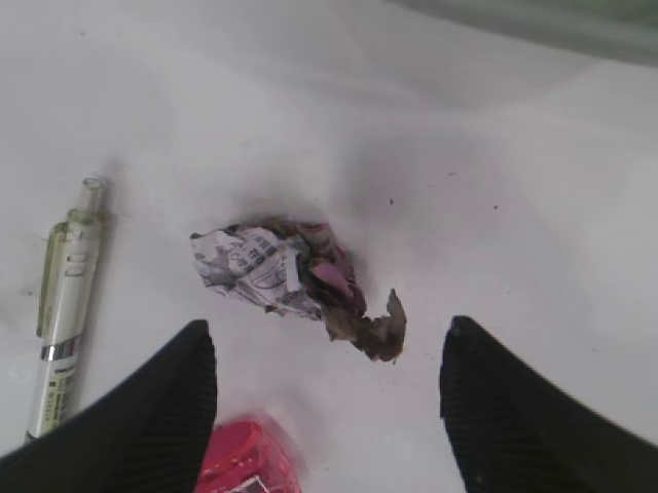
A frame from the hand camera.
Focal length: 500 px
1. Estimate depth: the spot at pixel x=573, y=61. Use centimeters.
15.2 cm
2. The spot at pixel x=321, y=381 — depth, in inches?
7.2 in
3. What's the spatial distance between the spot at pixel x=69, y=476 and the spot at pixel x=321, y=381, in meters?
0.127 m
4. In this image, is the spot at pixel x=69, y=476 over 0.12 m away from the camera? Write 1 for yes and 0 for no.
0
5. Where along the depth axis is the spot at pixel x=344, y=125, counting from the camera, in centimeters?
15.6 cm
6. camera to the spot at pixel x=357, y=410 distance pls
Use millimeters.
188 mm
